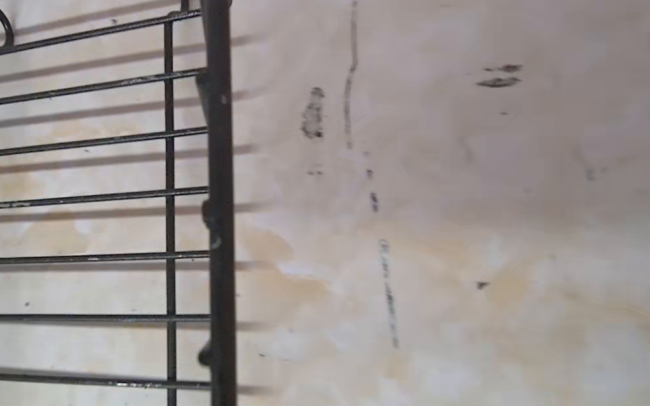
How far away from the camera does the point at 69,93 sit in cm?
21.2

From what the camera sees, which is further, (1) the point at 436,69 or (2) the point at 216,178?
(1) the point at 436,69

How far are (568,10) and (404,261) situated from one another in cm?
11.5

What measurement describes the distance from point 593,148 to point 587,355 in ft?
0.241

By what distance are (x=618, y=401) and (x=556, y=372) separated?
0.021 m

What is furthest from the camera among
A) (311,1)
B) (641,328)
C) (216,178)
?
(311,1)

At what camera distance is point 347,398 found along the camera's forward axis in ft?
0.616

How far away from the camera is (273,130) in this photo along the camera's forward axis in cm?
20.7

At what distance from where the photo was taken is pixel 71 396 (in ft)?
0.626

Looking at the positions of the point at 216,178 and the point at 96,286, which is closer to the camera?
the point at 216,178

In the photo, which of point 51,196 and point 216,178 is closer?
point 216,178

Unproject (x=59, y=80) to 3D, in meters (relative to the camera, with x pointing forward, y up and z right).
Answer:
(0.215, 0.064, -0.145)

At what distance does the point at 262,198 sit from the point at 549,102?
12.0cm

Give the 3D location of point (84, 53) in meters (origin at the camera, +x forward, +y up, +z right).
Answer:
(0.217, 0.077, -0.130)

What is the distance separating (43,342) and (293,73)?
0.583 feet

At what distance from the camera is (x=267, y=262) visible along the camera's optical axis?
0.648 feet

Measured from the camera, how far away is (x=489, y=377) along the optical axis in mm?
188

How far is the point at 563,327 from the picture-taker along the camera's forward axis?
0.190 m

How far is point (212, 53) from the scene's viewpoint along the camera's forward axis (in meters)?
0.087

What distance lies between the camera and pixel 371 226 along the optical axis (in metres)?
0.198

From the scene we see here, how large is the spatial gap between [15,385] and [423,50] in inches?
9.83

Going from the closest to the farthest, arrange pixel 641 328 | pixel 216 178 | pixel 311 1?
pixel 216 178 < pixel 641 328 < pixel 311 1

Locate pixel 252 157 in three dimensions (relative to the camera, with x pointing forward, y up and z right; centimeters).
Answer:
(20.5, 2.0, -3.5)
